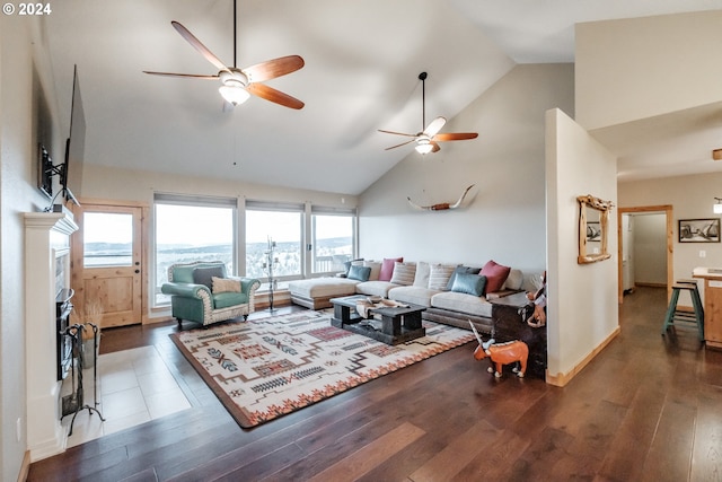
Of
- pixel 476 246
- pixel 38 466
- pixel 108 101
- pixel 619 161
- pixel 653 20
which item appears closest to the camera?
pixel 38 466

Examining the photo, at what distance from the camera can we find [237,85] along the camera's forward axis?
267 cm

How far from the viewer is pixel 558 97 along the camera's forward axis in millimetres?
4629

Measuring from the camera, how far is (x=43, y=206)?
2732mm

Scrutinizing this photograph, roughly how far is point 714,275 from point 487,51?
4.09 m

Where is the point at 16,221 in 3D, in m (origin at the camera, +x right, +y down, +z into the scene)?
(-1.94, -0.11, 1.78)

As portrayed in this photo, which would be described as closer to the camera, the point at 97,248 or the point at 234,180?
the point at 97,248

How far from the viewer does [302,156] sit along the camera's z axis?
5891mm

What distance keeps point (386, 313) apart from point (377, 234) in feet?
12.5

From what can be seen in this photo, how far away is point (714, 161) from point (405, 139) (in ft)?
15.3

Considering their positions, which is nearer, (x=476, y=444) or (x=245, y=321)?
(x=476, y=444)

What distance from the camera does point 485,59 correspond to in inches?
188

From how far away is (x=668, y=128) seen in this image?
320cm

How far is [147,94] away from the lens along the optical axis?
384 centimetres

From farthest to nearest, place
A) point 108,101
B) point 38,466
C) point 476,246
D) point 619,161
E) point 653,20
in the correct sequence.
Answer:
point 476,246 → point 619,161 → point 108,101 → point 653,20 → point 38,466

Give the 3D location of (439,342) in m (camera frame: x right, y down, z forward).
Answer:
(1.00, 1.30, 4.03)

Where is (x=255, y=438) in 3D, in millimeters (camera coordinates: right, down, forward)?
(-715, 1339, 2137)

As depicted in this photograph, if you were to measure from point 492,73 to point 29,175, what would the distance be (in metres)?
5.80

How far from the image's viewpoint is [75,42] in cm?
308

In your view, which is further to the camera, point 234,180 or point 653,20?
point 234,180

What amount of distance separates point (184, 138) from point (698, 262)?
8688 mm

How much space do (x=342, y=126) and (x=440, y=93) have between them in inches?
68.0

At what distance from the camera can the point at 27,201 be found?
6.87 ft
